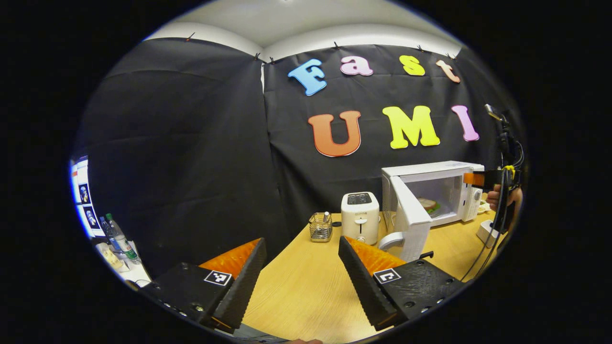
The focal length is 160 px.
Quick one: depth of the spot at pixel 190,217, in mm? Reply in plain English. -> Measured from the camera, the spot at pixel 190,217 is 510 millimeters away.
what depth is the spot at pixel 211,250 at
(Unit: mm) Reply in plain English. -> Looking through the camera, the spot at pixel 211,250 is about 558 millimeters away.
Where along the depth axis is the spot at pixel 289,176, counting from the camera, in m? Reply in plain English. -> The spot at pixel 289,176 lies at roughly 0.97 meters from the camera.
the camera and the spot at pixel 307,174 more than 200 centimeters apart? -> No.
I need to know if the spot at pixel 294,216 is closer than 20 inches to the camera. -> No.
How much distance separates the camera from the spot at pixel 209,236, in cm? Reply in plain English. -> From the viewpoint of this photo, the spot at pixel 209,236 is 57 centimeters away.
